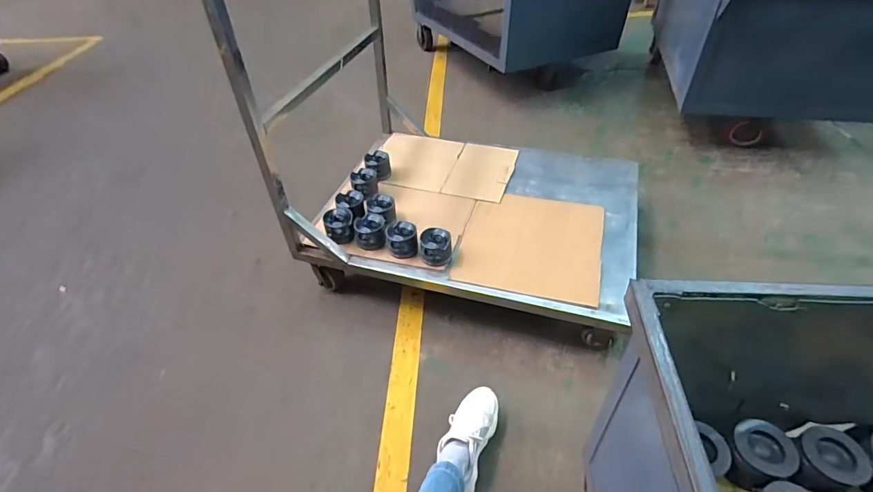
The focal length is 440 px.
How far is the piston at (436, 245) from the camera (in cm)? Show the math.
Edge pixels: (436, 227), (436, 266)
True size ≈ 11.4 cm
Size in the image = 266 - 227 = 39 px
Distance from the camera = focal length * true size / size in the image = 440 * 11.4 / 39 = 128.6 cm
